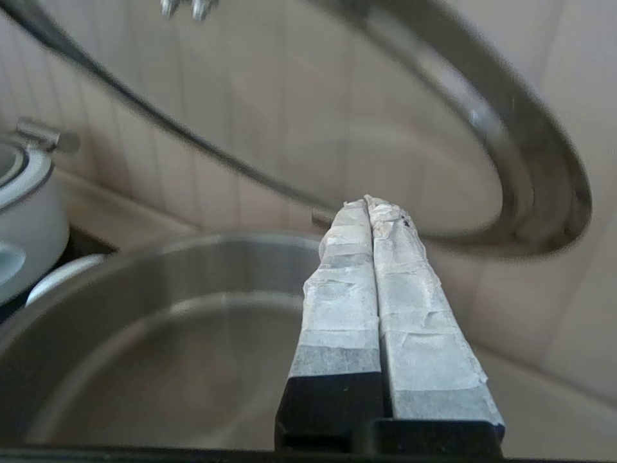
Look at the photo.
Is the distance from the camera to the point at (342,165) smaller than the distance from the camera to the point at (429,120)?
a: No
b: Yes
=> a
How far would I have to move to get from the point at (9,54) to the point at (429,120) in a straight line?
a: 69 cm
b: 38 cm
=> a
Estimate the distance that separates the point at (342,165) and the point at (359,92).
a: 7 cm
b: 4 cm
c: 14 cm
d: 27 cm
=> a
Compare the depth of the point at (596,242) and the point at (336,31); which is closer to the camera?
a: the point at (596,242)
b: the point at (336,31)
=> a
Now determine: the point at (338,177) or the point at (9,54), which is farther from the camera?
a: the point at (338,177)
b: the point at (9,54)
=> b
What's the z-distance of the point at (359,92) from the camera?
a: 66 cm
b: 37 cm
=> b
